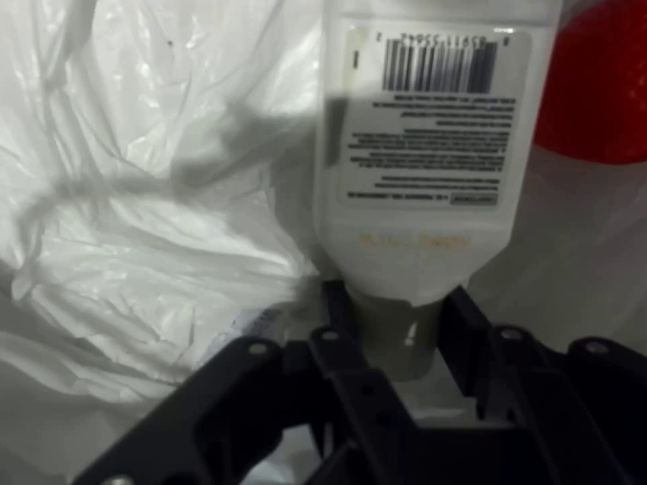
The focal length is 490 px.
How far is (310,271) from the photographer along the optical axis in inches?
6.54

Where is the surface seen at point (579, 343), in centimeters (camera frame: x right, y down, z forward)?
(6.3, 2.5, 12.4)

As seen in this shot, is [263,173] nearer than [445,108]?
No

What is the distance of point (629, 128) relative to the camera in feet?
0.433

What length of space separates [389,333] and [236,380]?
2.47 inches

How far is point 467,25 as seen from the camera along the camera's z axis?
0.118 m

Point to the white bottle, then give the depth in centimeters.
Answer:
(425, 152), 12.9 centimeters

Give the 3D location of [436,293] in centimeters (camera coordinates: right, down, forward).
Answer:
(3.3, 1.5, 14.7)

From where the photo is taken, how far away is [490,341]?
0.126m

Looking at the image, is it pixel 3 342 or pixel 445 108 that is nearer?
pixel 445 108

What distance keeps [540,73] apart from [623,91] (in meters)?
0.023

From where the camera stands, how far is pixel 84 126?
15.1 centimetres

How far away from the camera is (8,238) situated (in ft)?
0.527

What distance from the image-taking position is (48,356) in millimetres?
164

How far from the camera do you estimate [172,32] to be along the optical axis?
0.144 m

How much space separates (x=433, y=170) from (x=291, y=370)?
0.206 feet

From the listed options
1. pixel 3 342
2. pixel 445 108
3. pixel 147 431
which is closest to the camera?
pixel 147 431

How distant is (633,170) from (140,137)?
0.487 ft
